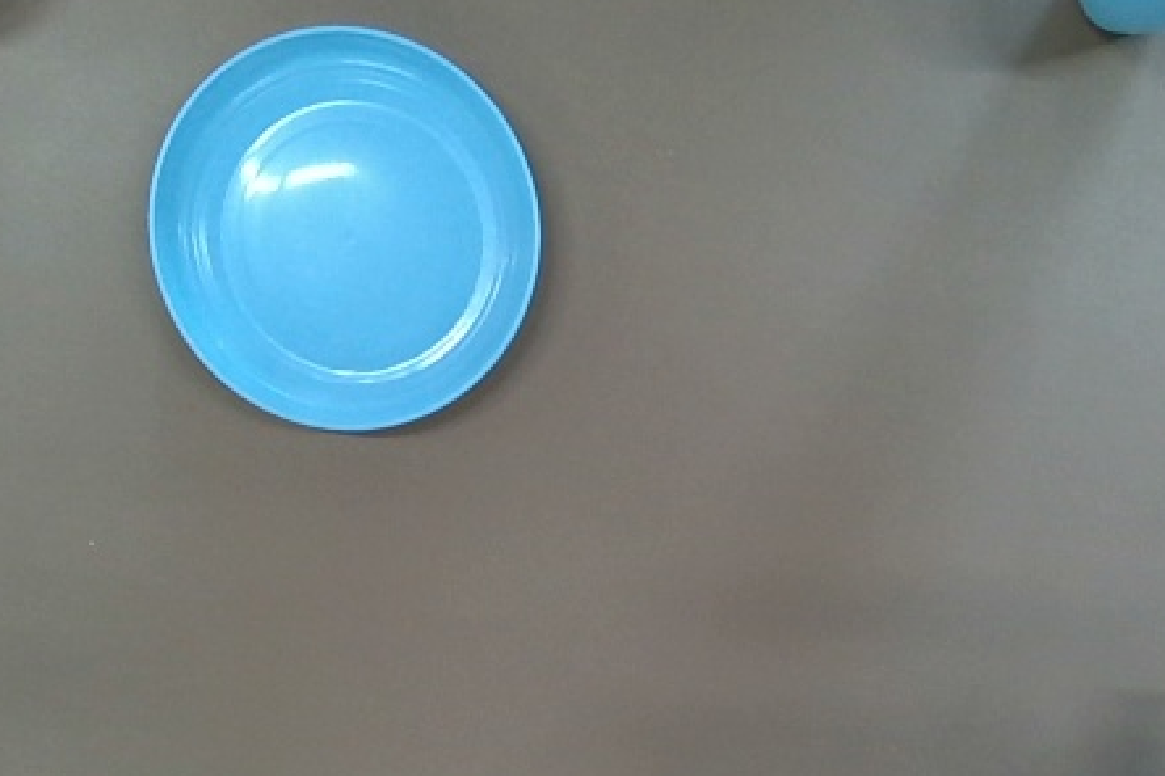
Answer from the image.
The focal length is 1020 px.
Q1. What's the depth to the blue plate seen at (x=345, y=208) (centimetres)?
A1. 53.1 cm, roughly.

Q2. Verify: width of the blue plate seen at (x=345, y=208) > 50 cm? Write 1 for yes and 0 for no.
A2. 0

